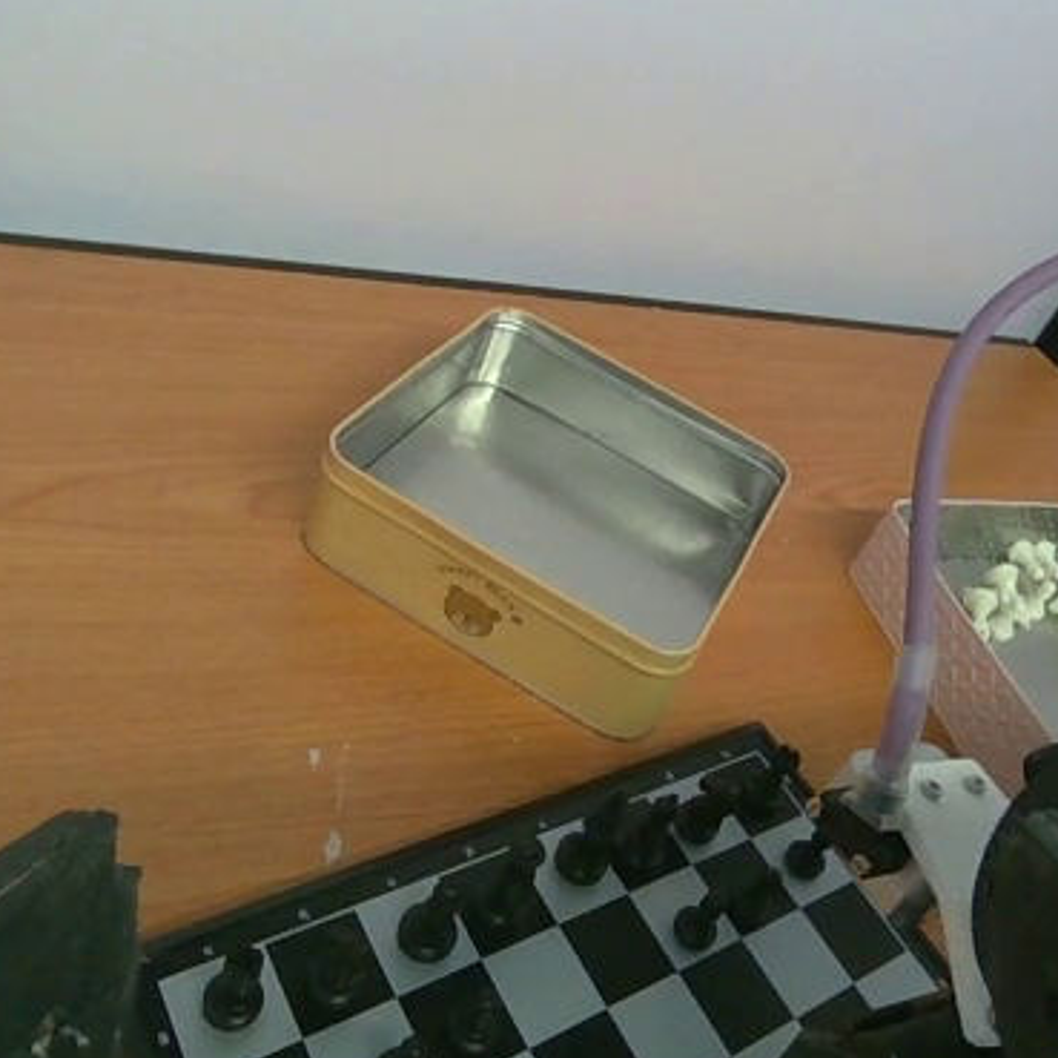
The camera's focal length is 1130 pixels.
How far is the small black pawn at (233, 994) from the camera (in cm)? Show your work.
True size: about 2.3 cm
Edges: (233, 950), (233, 1030)
Size in the image = 1030 - 950 = 80 px
Depth = focal length * true size / size in the image = 1130 * 2.3 / 80 = 32.5 cm
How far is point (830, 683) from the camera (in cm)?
54.8
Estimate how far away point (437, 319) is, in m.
0.686
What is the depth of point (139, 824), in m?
0.383
